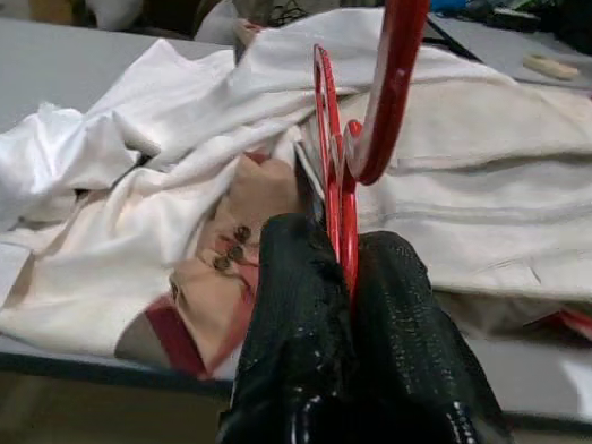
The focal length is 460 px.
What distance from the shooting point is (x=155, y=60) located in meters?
0.595

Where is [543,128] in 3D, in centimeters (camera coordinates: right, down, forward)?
(15.6, -5.9, 28.5)

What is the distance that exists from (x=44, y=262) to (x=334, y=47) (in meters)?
0.245

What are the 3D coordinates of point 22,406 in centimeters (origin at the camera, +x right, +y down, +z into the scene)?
(-50.3, 33.8, 86.9)

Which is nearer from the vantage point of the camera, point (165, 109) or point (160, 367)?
point (160, 367)

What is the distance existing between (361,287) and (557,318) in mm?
249

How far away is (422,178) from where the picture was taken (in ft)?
0.909

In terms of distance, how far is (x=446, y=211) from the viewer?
0.262 meters

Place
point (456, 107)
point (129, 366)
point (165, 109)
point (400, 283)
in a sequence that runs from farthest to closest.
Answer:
point (165, 109) → point (456, 107) → point (129, 366) → point (400, 283)

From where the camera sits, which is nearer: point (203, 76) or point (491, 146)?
point (491, 146)

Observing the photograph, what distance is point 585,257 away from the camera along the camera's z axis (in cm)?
23.5

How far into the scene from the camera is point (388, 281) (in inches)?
2.78

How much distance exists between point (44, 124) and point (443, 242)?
10.01 inches

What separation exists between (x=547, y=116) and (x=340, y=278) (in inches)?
11.19

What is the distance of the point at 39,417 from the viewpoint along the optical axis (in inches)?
33.90

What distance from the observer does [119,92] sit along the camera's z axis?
0.509 meters

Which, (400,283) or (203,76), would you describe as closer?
(400,283)

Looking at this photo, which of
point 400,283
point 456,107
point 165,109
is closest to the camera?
point 400,283

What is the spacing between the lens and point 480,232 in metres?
0.256

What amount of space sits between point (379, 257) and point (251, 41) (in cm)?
33.6

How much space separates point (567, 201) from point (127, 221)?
0.256m

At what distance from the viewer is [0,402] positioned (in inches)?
34.26

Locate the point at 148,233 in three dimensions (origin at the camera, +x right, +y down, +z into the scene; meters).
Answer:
(-0.086, 0.007, 0.273)
